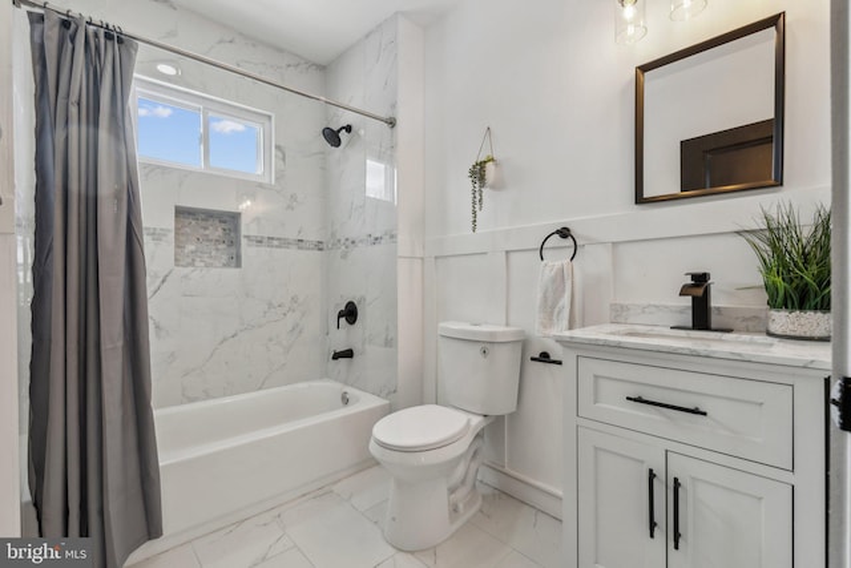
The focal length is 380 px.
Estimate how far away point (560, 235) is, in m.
1.701
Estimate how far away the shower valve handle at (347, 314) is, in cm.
263.7
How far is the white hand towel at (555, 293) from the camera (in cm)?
167.6
